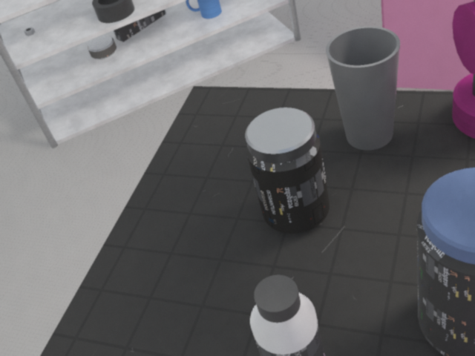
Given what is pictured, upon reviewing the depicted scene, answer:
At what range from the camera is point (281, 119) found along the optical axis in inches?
21.06

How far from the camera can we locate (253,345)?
0.504m

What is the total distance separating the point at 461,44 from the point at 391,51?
0.064 metres

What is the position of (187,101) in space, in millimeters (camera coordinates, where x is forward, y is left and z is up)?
(767, 62, 94)

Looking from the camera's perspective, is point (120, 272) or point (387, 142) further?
point (387, 142)

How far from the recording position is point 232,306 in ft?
1.755

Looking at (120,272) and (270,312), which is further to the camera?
(120,272)

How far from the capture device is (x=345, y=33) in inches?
23.76

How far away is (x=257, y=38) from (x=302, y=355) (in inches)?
68.97

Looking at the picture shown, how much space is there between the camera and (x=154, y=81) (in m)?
2.022

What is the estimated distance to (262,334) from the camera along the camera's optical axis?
1.396ft

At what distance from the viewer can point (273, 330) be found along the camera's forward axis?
419mm

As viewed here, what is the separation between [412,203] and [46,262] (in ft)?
3.878

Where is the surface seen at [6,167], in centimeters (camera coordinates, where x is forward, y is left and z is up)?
(187.0, 69.7, 3.0)

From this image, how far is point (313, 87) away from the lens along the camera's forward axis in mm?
1843

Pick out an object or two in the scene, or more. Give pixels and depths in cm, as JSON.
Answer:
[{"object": "jar", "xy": [288, 170], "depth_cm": 51.7}]

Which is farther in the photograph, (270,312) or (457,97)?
(457,97)

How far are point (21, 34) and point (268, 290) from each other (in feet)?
5.377
